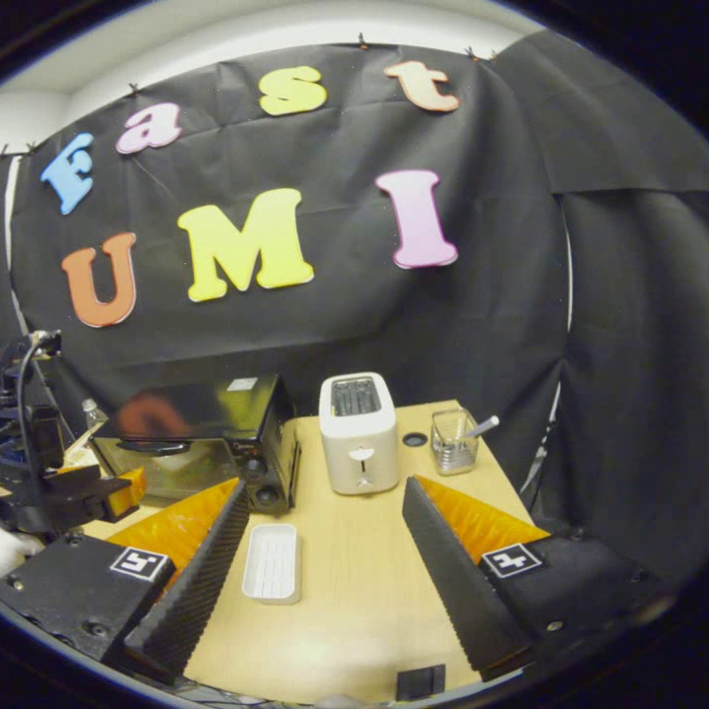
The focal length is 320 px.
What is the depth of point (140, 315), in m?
0.85
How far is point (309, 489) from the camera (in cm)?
53.4
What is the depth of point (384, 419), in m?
0.46
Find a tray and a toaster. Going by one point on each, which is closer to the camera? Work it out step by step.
Tray: pixel (273, 560), depth ~ 37.5 cm
Toaster: pixel (357, 431), depth ~ 45.4 cm
Depths: 37.5 < 45.4
Closer: tray
